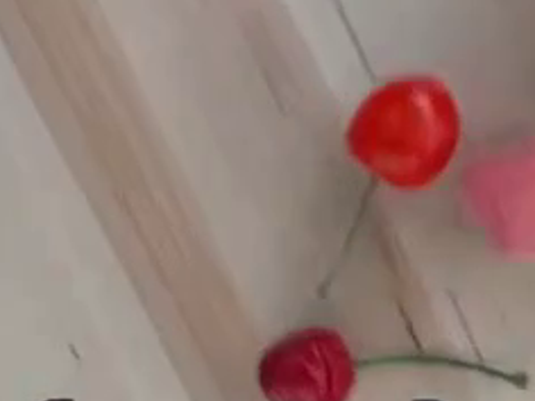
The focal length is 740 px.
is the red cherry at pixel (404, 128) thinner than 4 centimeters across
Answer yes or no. Yes.
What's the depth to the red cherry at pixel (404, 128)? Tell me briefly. Close to 16.3 centimeters.
